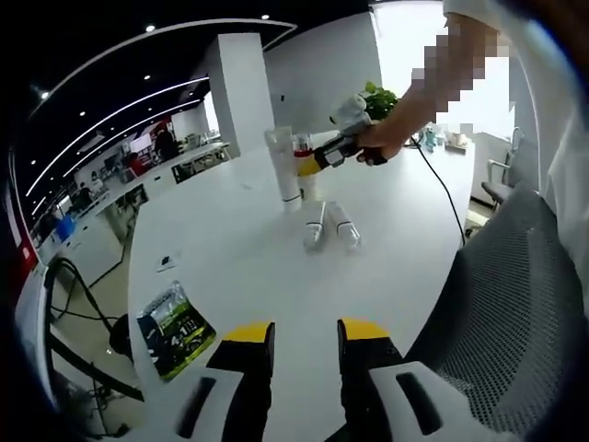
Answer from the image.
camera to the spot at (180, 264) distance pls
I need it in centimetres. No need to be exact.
33
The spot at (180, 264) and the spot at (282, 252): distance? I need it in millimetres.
211
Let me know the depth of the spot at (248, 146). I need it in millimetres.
2543
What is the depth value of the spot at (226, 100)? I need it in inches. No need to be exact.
81
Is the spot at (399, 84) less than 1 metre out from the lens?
No.
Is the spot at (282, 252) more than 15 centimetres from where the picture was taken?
Yes.
